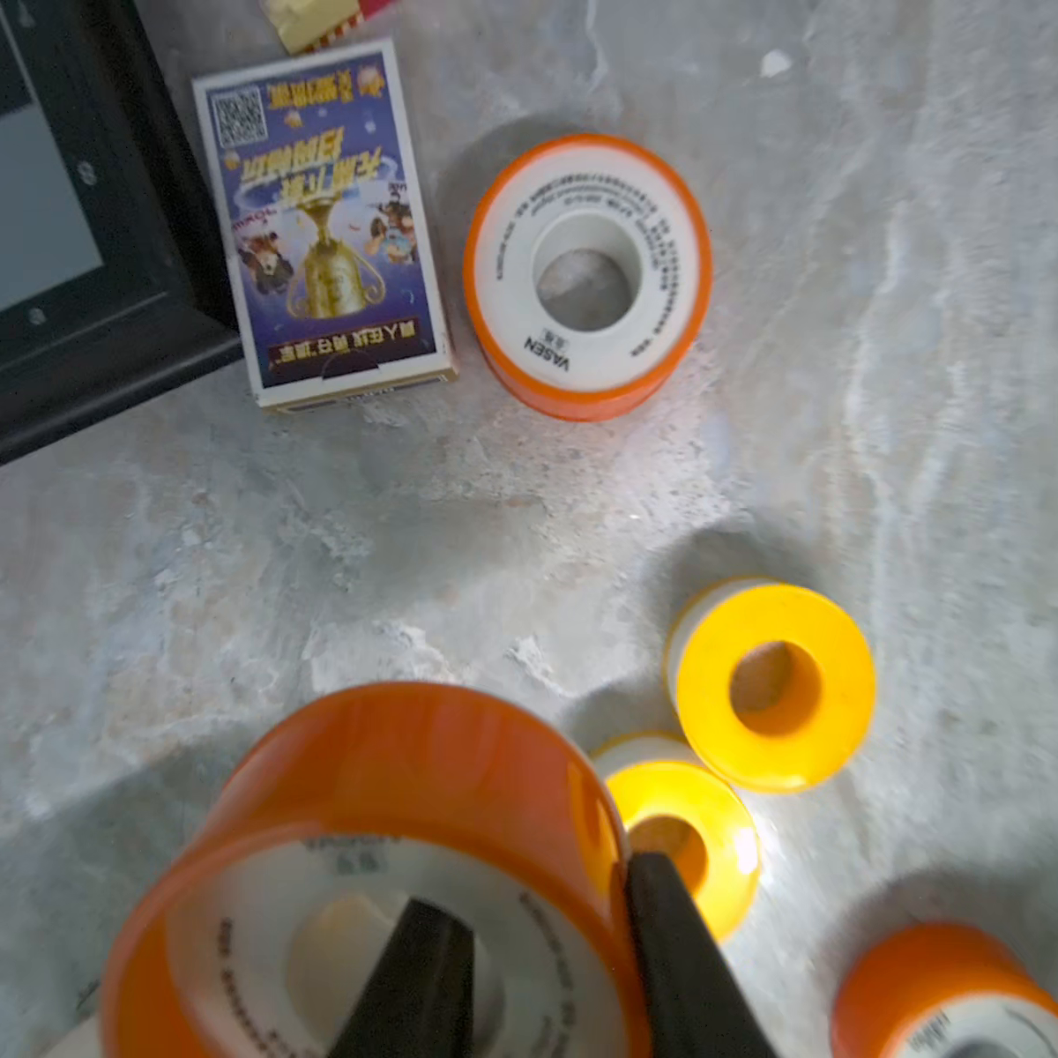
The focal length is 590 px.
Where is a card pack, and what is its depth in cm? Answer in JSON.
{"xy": [336, 221], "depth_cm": 17.8}
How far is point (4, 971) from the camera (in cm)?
20.9
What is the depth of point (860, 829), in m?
0.200
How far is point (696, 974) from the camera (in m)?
0.067
